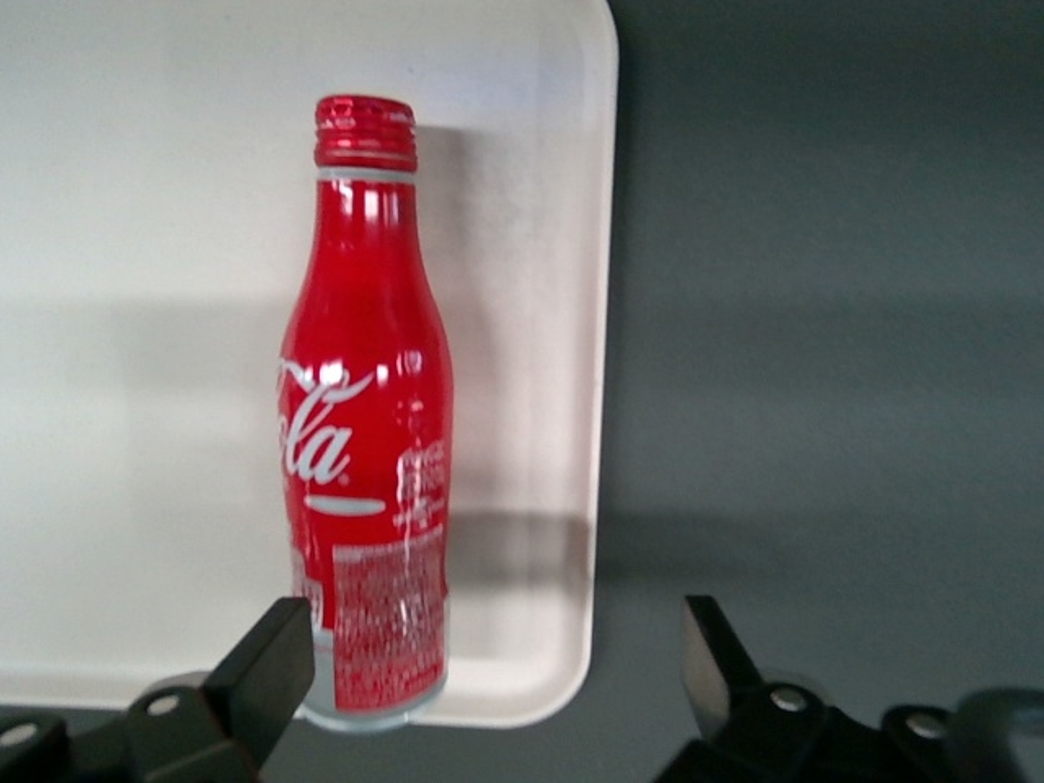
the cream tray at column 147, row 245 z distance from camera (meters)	0.214
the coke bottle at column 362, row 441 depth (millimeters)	172
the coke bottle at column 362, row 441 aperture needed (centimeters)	5.0
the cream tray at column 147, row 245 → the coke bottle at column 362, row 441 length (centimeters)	11.5
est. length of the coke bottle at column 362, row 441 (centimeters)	17.6
